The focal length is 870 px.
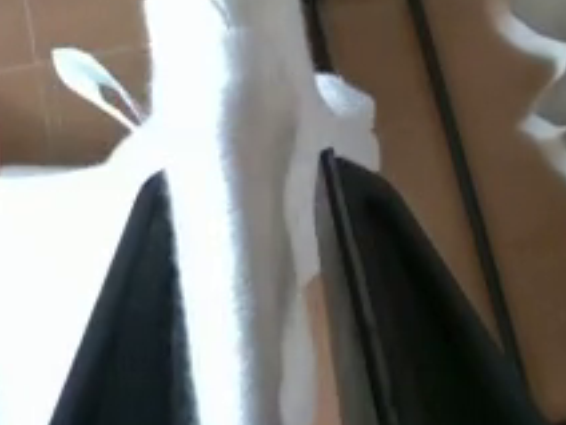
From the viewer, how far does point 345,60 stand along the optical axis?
151.7 cm

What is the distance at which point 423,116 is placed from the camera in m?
1.530

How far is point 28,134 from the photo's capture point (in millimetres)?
1253

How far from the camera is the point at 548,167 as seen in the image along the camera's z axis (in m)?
1.525

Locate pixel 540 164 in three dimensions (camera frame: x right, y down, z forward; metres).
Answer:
(0.433, -0.082, 1.525)

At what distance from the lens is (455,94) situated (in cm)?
154.2

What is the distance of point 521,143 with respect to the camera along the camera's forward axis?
5.024 ft

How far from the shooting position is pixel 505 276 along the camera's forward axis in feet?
4.873

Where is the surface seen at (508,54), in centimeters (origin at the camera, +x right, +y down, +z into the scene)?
(38.6, -27.4, 155.3)

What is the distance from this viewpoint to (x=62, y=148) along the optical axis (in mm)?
1257

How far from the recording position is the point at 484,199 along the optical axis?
151.0cm

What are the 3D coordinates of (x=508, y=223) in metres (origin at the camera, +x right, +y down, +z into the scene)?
(0.375, 0.018, 1.505)
